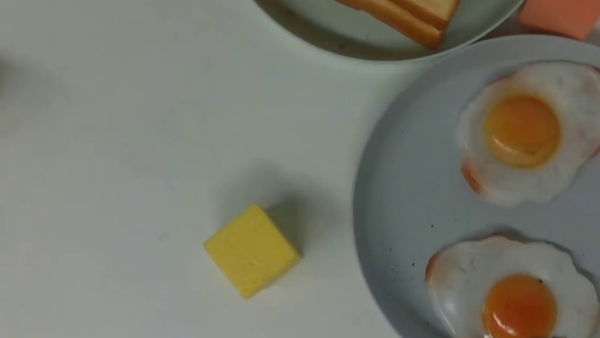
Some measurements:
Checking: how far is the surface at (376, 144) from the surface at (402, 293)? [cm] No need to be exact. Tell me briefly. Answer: Just about 8 cm.
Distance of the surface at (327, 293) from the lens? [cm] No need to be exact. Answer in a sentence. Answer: Its depth is about 37 cm.
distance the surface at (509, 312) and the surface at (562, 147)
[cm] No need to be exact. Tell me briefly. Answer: About 9 cm, straight-line.
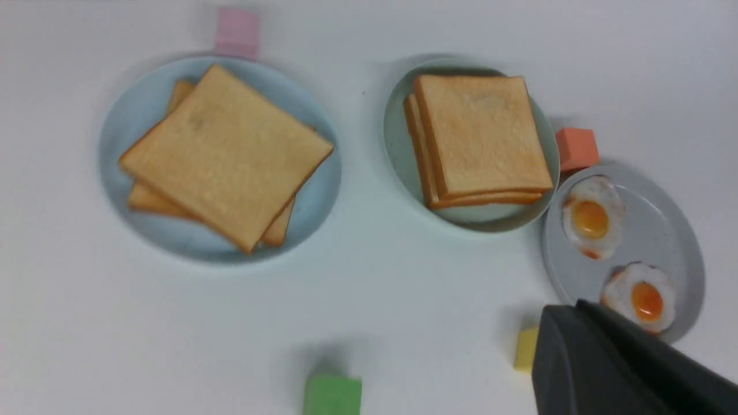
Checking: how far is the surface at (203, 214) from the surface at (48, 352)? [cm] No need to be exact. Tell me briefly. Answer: Just about 14 cm.
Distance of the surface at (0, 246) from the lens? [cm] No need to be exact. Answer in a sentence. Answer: Its depth is about 37 cm.
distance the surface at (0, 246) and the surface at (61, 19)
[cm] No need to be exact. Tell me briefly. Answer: About 20 cm, straight-line.
